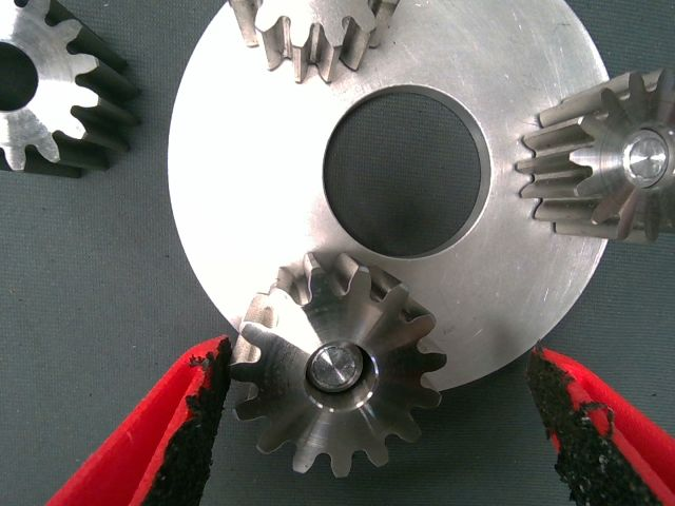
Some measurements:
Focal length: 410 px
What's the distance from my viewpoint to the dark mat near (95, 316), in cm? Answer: 12.7 cm.
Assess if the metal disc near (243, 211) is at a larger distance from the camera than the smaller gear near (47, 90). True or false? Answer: True.
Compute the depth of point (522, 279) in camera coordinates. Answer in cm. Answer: 13.6 cm.
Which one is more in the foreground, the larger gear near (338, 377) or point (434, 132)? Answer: The larger gear near (338, 377).
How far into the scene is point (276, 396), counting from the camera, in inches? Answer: 3.6 in.
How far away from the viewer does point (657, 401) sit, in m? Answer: 0.157 m.
